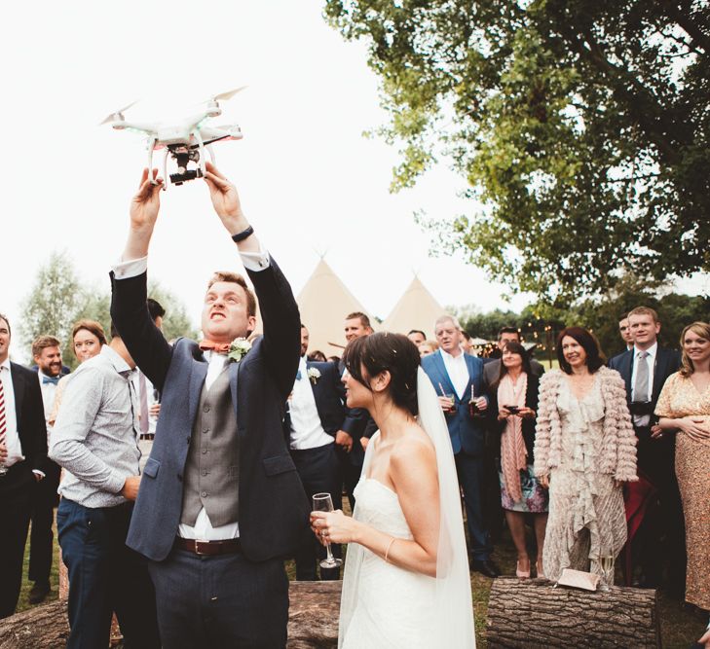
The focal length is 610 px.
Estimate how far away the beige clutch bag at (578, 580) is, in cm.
387.1
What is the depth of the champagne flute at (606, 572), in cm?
485.9
